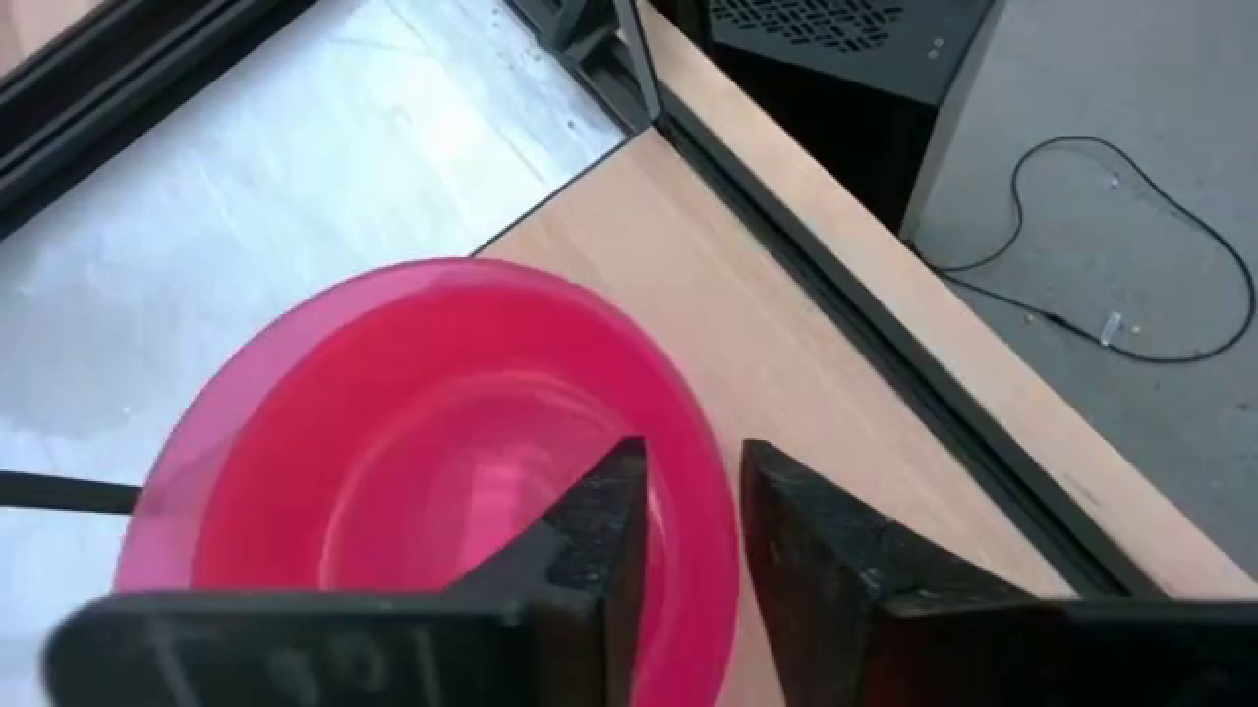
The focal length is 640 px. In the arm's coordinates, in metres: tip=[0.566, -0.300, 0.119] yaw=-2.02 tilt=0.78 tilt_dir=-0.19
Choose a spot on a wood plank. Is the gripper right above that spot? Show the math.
Wood plank: at (1160, 539)
Spot straight below the gripper: (703, 478)
Error right in the image ~ 0.109 m
Error up in the image ~ -0.005 m
Image right, in the arm's axes = (cos(yaw), sin(yaw)) = (cos(-2.02), sin(-2.02)) = (-0.434, -0.901)
Image up, in the arm's axes = (-sin(yaw), cos(yaw)) = (0.901, -0.434)
Move = error right * image right + error up * image up = 0.109 * (-0.434, -0.901) + (-0.005) * (0.901, -0.434) = (-0.052, -0.096) m
Goal = tip + move = (0.566, -0.300) + (-0.052, -0.096) = (0.514, -0.396) m
Distance to move = sqrt((-0.052)**2 + (-0.096)**2) = 0.109 m
Lined up (within 0.02 m)? 0.109 >= 0.02, so no
